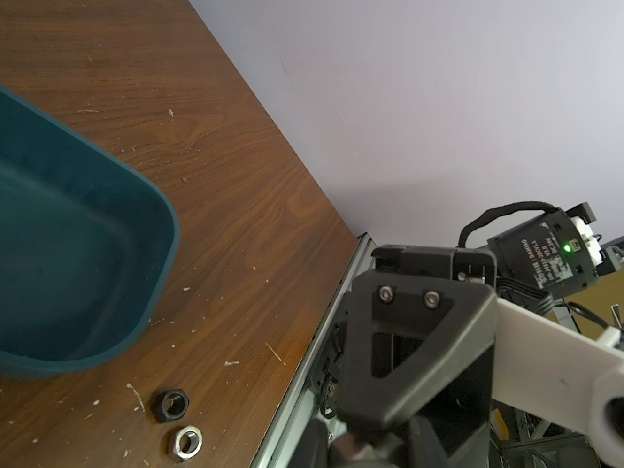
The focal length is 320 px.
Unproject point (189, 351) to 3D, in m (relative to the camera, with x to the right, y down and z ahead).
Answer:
(-0.119, 0.111, 0.340)

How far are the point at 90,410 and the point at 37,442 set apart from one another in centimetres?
3.1

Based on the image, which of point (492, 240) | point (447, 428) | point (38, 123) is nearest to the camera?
point (447, 428)

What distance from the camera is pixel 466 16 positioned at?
48.4 centimetres

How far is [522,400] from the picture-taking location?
5.19 inches

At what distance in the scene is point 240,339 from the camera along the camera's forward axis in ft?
1.263

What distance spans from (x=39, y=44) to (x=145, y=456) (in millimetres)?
395

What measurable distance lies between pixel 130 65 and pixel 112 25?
0.059 m

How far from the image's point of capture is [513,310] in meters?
0.127

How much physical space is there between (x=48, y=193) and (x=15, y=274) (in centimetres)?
7.3

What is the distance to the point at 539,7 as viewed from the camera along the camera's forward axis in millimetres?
441

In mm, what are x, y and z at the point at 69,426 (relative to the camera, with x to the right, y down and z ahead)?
(-171, 130, 256)

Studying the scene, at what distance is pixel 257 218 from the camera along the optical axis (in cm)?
50.0

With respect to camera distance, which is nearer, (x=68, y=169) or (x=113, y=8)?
(x=68, y=169)

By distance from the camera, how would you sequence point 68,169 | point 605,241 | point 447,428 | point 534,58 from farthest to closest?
point 605,241
point 534,58
point 68,169
point 447,428

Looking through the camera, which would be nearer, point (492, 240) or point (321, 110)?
point (492, 240)

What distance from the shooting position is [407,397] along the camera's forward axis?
0.086 m

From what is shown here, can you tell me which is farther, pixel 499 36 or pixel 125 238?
pixel 499 36

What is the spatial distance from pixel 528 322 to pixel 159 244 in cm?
30.3

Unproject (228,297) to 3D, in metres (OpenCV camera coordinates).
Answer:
(-0.095, 0.073, 0.401)

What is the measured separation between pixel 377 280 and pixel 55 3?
0.501m

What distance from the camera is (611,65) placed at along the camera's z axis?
1.404ft

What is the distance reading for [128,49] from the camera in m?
0.475
